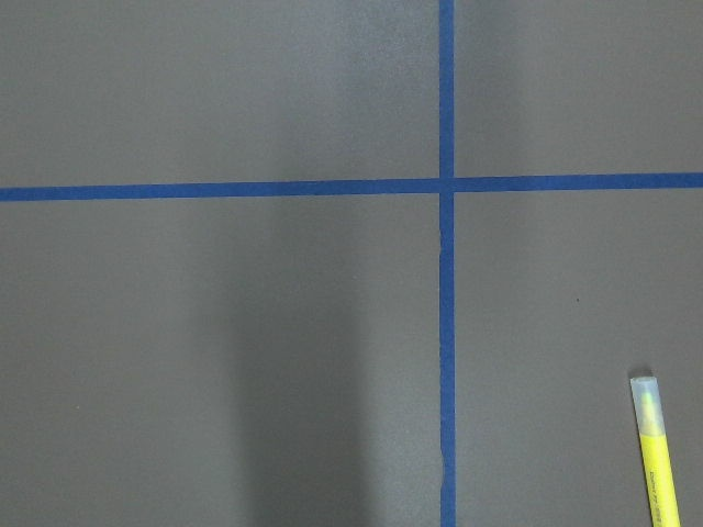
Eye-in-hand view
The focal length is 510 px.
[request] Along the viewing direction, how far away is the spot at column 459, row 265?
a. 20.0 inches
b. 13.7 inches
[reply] b
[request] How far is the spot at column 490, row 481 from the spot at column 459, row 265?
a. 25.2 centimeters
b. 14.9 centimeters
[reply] b
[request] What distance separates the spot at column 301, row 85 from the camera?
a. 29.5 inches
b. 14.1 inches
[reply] b
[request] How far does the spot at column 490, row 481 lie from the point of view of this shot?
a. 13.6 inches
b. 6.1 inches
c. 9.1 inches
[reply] a
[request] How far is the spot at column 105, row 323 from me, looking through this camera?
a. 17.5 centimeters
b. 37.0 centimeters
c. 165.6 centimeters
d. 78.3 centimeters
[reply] b
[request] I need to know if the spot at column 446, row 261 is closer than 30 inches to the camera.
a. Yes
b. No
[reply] a
